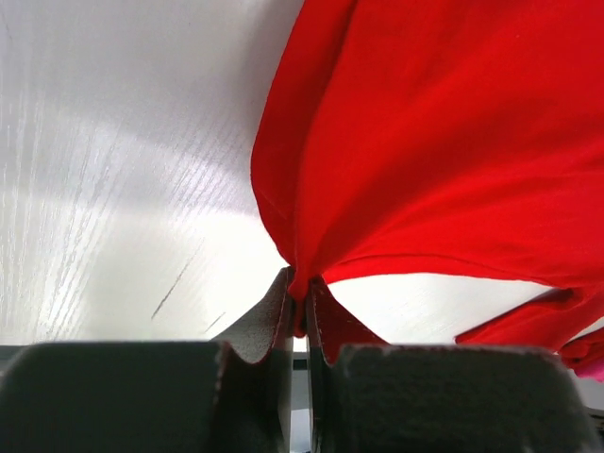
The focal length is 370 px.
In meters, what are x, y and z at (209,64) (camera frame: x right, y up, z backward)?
(-0.028, 0.049, -0.108)

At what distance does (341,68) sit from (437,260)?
0.14 m

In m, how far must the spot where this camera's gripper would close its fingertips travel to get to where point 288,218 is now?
0.02

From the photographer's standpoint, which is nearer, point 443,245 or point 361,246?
point 361,246

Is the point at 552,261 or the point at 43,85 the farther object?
the point at 552,261

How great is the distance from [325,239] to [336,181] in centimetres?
2.7

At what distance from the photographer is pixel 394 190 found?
159 mm

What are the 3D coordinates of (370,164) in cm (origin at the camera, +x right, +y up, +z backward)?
(2.6, 2.7, -14.7)

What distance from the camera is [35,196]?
0.432 feet

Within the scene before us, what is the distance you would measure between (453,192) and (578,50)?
0.07m

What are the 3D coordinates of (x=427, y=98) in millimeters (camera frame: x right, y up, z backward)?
(44, 48, -131)

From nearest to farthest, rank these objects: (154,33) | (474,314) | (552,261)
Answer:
1. (154,33)
2. (552,261)
3. (474,314)

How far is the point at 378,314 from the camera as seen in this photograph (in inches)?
11.62

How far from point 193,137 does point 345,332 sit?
0.09 metres

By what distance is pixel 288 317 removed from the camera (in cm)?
9.6

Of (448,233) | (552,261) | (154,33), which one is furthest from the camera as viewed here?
(552,261)

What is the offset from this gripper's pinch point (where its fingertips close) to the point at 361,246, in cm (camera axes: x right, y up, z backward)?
(2.9, 1.0, -3.0)

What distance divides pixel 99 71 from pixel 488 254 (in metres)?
0.23

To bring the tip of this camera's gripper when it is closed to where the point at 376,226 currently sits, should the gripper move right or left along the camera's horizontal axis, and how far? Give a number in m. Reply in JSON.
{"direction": "right", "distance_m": 0.034}

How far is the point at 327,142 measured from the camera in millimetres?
132

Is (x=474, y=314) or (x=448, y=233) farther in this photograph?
(x=474, y=314)

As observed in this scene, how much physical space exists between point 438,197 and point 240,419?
14.4 cm

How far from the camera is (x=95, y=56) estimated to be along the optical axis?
9.9 centimetres

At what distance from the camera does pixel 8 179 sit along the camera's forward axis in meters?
0.12

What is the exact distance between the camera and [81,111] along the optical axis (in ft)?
0.36

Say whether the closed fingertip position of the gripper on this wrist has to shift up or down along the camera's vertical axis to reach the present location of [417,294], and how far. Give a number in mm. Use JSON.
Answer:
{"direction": "down", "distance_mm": 30}

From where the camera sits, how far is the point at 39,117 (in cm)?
10.9
